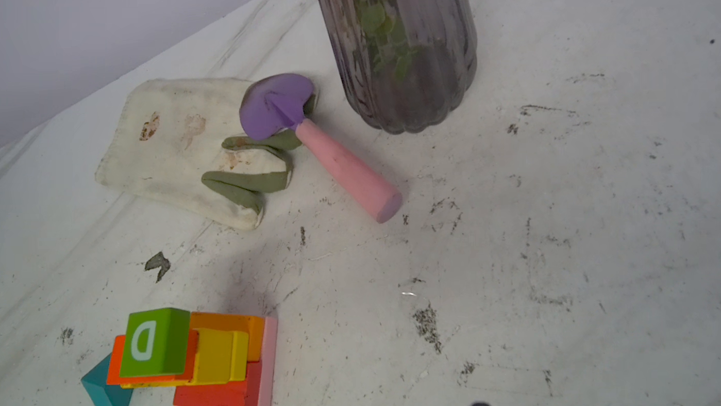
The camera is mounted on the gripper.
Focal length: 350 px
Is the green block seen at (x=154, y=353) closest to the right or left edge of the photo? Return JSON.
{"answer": "left"}
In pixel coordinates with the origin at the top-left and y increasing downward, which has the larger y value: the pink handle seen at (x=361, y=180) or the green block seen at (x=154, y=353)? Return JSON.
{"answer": "the green block"}
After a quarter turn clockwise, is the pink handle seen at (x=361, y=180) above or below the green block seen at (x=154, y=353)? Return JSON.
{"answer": "below"}
